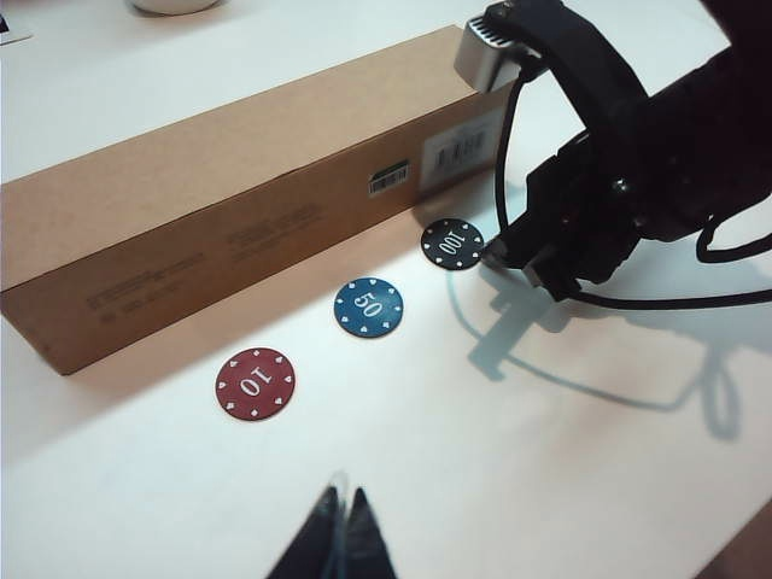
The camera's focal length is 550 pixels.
Q1. Does the red chip located at (256, 380) lie closer than 10cm to the tips of the claw?
A1. no

Q2. Is the black chip located at (451, 241) less than 60cm from the gripper's fingertips?
A2. yes

Q3. I need to know whether the box located at (129, 235) is less than 29cm from the hand's fingertips.
A3. yes

Q4. Ignoring left-right and up-down, how far ahead of the fingers along the gripper's axis is the blue chip located at (368, 304)? (in cm)
A4. ~20cm

